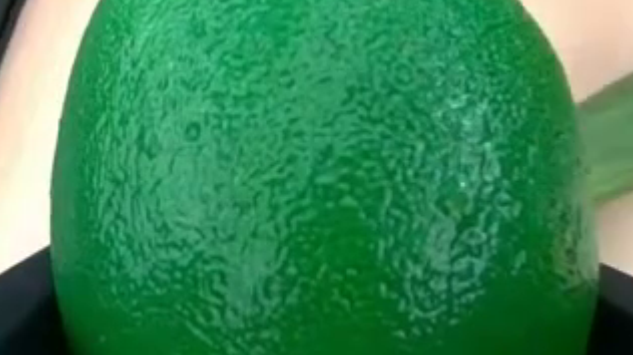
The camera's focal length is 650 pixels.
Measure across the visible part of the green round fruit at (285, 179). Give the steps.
True size ≈ 5.8 cm
Edge pixels: (53, 179), (581, 179)
Apparent size = 581 − 53 = 528 px
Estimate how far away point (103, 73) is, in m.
0.07
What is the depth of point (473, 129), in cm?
6.3
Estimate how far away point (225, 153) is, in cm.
6.2
